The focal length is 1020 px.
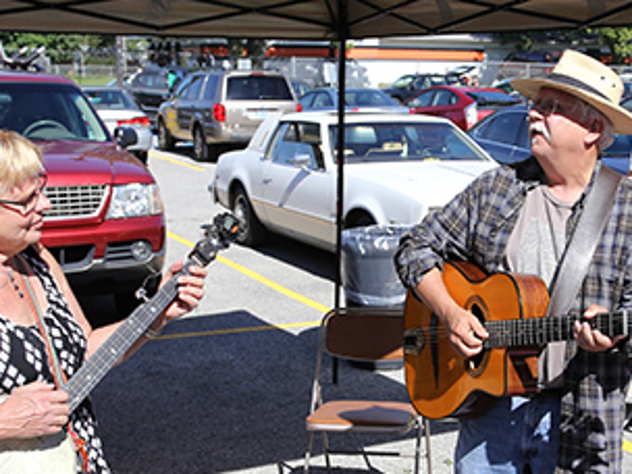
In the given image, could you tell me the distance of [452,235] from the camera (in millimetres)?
3095

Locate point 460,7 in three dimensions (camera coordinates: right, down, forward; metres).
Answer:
(0.85, -1.32, 6.01)

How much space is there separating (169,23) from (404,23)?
4.74 feet

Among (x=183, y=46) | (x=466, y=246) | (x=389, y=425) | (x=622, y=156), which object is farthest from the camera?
(x=183, y=46)

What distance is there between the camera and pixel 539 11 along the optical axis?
19.2ft

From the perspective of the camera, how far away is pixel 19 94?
8.89 metres

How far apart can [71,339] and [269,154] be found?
8932 millimetres

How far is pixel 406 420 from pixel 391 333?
1.73 ft

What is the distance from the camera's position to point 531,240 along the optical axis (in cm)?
293

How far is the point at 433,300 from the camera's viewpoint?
2.98 metres

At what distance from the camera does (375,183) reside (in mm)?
9270

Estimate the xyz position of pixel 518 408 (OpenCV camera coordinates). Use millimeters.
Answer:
(591, 500, 2903)

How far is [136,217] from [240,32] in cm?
165

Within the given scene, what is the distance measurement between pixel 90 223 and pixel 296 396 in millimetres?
2114

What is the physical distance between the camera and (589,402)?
2796mm

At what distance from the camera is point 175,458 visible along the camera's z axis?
17.9 ft

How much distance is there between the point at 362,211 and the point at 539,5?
3912 mm

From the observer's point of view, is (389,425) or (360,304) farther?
(360,304)

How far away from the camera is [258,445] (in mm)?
5621

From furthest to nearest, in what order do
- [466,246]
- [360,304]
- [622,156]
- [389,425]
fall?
[622,156]
[360,304]
[389,425]
[466,246]

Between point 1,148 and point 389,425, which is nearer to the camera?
point 1,148

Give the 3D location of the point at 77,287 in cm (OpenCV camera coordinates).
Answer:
(-176, 40, 794)

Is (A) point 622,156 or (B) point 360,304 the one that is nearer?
(B) point 360,304
